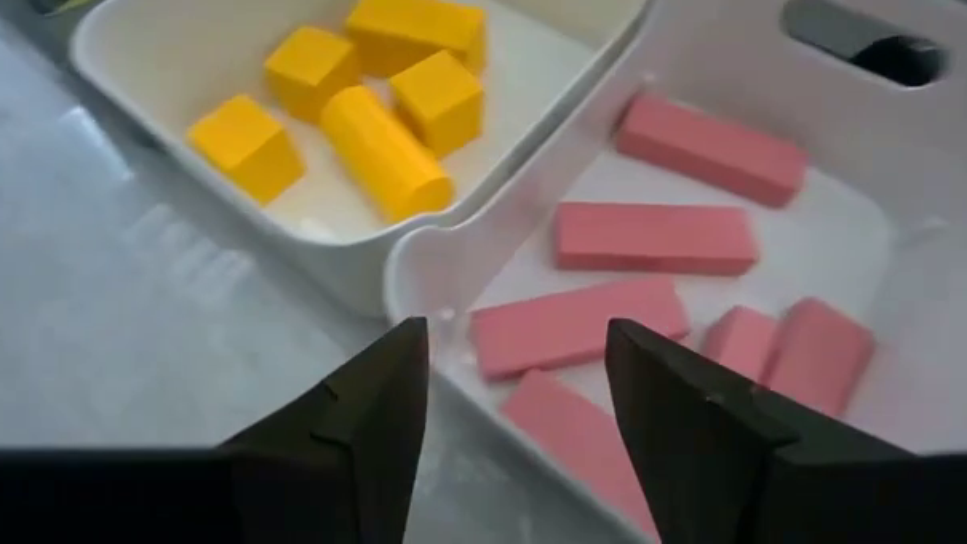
gripper line to the pink block located at column 710, row 149, vertical (wrist cam): Up: 2.1 cm
sideways move to the white bin located at column 870, row 240: Right: 16.1 cm
the pink bar located at column 614, row 237 lateral side: Right
L/R of the pink block located at column 710, row 149 w.r.t. gripper: Right
